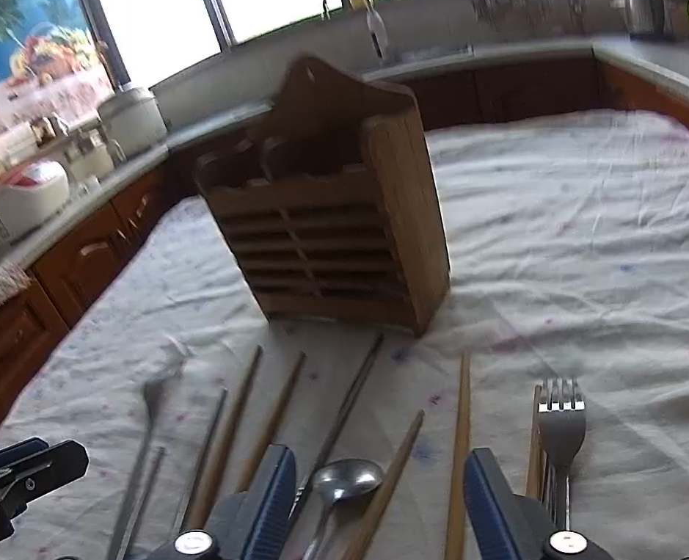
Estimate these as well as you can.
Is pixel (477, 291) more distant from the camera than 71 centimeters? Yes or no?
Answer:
no
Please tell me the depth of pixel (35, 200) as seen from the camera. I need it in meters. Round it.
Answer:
The depth is 1.18 meters.
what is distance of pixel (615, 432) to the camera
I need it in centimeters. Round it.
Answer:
18 centimeters or so.
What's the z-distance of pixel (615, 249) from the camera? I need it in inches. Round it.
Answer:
Estimated at 12 inches.
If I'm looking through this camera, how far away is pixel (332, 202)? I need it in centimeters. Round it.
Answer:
The camera is 26 centimeters from pixel (332, 202).
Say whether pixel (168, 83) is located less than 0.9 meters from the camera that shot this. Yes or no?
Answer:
no
